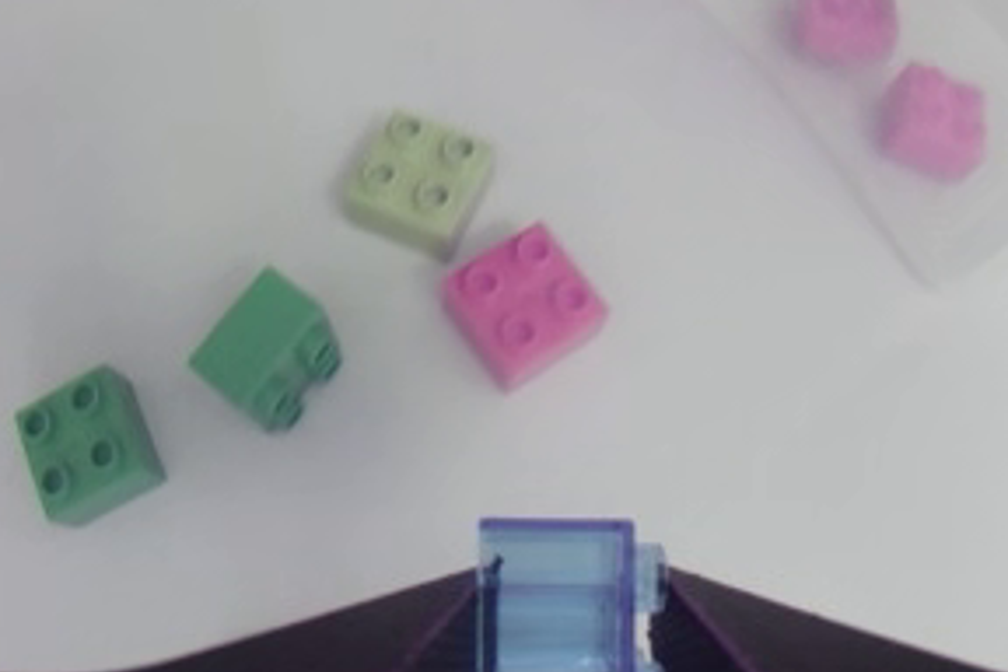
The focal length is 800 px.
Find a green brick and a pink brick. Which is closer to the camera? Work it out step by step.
Green brick: at (82, 432), depth: about 17.4 cm
Pink brick: at (526, 309), depth: about 20.1 cm
Depths: 17.4 < 20.1
Closer to the camera: green brick
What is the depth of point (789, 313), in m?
0.235
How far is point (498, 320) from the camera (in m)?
0.199
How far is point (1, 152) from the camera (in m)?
0.208
